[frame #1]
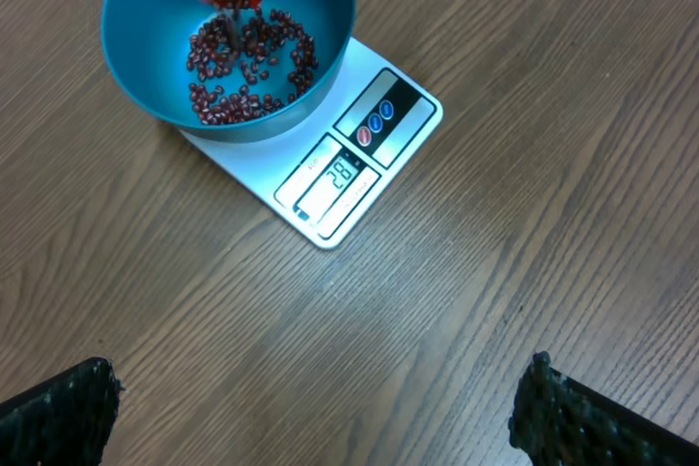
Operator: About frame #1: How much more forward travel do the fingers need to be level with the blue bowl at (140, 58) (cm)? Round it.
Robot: roughly 25 cm
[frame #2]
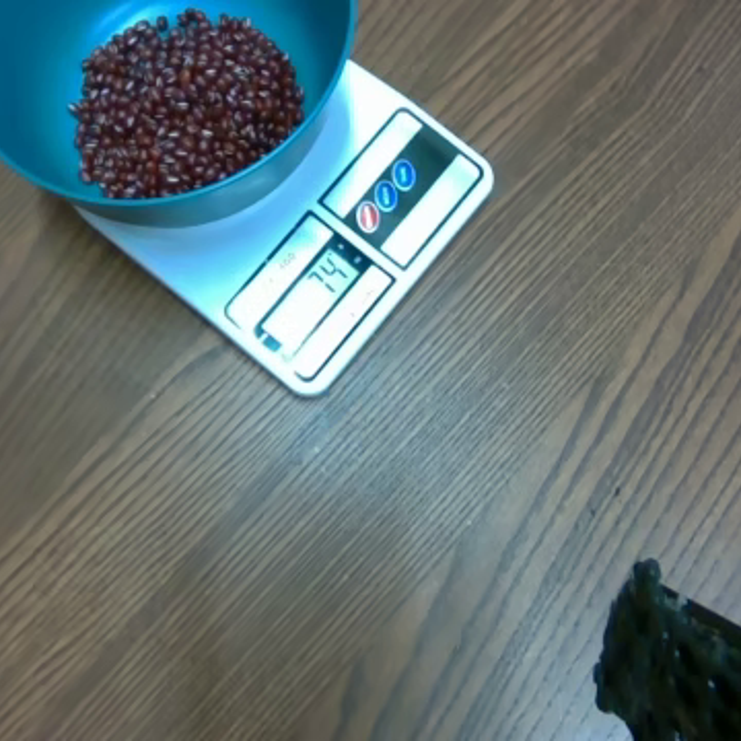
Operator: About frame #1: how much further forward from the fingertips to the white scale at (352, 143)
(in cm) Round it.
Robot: roughly 26 cm
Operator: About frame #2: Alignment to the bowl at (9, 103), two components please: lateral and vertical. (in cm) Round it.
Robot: left by 13 cm, up by 5 cm
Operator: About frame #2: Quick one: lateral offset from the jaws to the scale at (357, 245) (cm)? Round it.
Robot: right by 3 cm
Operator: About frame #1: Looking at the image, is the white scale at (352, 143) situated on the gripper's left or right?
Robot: right
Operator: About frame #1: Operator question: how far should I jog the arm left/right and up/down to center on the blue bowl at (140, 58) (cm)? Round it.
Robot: left by 13 cm, up by 5 cm
